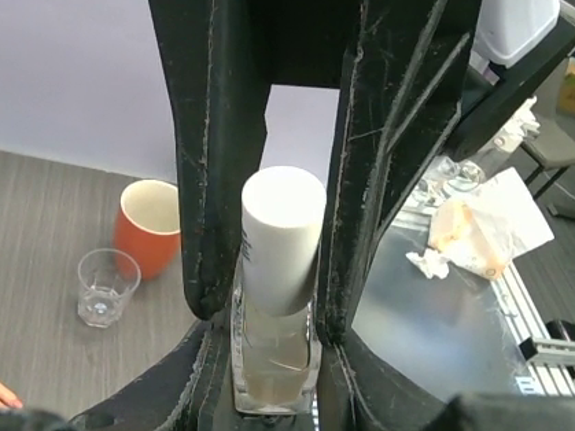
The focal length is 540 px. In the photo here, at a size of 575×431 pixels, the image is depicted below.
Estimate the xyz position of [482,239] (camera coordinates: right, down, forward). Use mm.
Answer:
(326, 41, 900)

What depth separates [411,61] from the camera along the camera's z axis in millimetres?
99

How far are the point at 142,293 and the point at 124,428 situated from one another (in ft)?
1.976

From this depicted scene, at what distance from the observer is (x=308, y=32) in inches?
5.81

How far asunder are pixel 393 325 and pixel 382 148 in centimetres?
70.6

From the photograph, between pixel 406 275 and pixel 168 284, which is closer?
pixel 168 284

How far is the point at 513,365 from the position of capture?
0.820 meters

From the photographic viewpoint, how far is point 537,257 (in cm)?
262.8

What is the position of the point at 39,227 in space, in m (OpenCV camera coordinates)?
(-0.300, 0.014, 0.648)

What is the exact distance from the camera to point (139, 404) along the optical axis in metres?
0.077

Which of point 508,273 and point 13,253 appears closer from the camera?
point 13,253

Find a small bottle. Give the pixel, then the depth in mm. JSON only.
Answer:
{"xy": [276, 363], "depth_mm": 123}

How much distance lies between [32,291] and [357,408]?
592mm

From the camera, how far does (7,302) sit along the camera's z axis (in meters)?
0.566

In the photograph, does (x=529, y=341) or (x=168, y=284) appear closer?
(x=168, y=284)

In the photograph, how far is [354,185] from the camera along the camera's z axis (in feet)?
0.339

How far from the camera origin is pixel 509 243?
0.864 metres

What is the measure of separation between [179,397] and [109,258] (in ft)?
1.897
